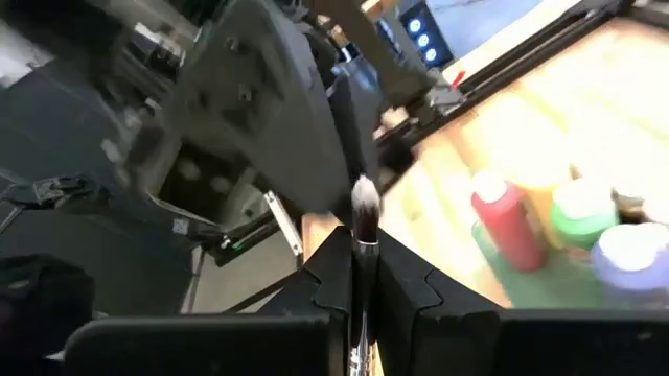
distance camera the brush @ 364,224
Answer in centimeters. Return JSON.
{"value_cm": 8.7}
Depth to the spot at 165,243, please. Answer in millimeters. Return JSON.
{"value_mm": 2725}
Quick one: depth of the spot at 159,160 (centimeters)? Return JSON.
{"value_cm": 15.4}
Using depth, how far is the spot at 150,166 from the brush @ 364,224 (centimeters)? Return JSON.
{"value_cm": 11.5}
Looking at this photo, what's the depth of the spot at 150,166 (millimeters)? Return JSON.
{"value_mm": 154}
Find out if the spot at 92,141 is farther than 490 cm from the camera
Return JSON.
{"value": false}
